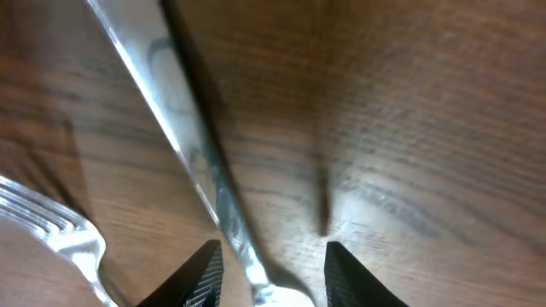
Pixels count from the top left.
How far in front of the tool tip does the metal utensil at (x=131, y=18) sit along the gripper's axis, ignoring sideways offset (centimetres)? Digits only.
0.9
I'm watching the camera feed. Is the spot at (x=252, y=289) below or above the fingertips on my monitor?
below
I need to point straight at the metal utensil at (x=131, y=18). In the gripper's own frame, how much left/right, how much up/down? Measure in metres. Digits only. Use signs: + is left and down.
+0.037, -0.073
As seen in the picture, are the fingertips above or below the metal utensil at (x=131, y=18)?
below
